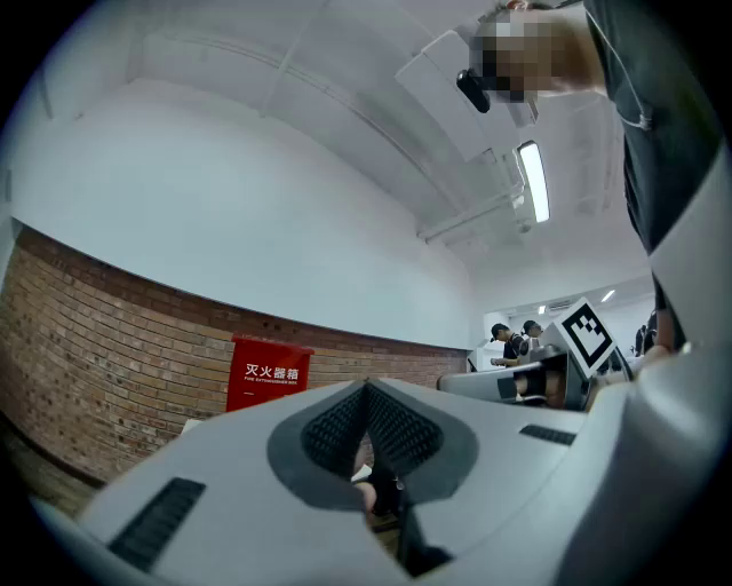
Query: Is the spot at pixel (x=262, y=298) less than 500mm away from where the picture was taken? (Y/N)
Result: N
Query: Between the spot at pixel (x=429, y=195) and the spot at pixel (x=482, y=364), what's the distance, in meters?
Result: I'd say 3.175m.
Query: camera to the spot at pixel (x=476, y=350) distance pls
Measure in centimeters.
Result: 284.5cm or so.
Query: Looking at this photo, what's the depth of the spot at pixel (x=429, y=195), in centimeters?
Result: Close to 196.9cm.
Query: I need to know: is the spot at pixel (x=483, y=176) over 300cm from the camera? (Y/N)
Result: N
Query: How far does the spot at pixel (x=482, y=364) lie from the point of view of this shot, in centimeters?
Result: 288.7cm, roughly.
